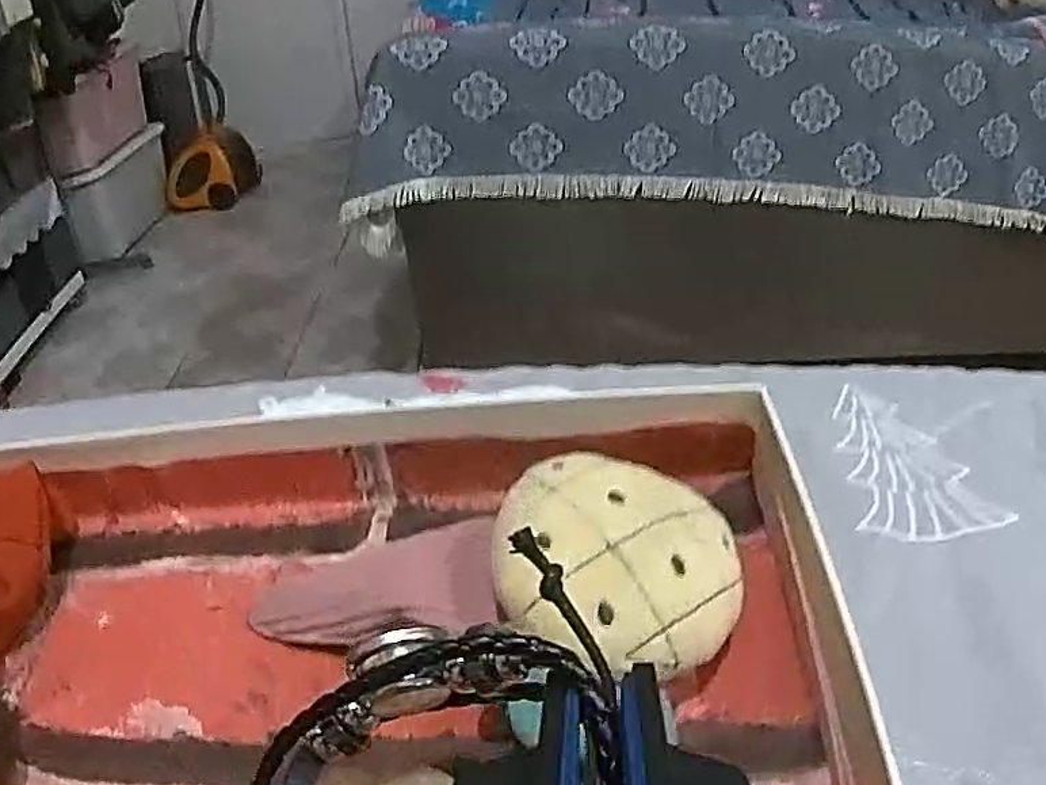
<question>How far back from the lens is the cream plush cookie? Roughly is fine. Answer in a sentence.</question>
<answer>The camera is 19 cm from the cream plush cookie.</answer>
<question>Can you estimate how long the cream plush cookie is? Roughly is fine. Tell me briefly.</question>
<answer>6 cm or so.</answer>
